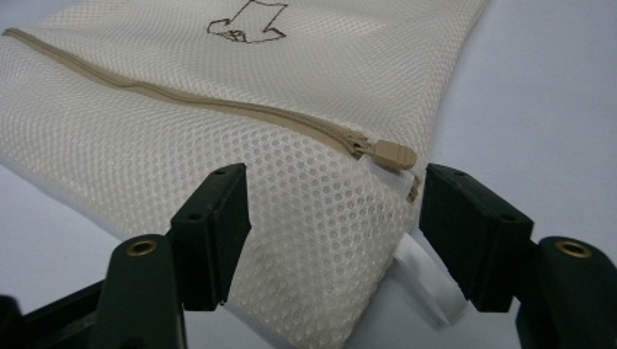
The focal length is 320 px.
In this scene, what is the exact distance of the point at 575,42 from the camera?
0.207m

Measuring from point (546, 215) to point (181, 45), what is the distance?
234 mm

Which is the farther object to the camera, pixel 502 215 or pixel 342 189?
pixel 342 189

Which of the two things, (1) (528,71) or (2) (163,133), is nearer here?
(2) (163,133)

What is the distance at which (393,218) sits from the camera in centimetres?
11.7

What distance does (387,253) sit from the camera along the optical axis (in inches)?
4.46

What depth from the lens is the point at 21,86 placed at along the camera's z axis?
7.29 inches

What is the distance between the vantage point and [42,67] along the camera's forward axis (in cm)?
19.5

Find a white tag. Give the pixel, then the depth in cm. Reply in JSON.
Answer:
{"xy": [425, 279], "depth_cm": 11.9}

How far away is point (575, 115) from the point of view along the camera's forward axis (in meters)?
0.168

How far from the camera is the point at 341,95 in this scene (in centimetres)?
18.0

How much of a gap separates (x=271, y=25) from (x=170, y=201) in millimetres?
165

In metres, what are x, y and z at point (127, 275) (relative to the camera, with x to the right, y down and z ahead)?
(-0.035, 0.019, 0.060)

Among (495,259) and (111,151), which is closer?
(495,259)

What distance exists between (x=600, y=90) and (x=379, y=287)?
0.177m

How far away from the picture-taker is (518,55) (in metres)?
0.201

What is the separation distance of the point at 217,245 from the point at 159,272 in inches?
0.58

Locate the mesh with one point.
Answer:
(320,218)

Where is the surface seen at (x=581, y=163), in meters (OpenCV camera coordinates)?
(0.131, -0.006, 0.150)
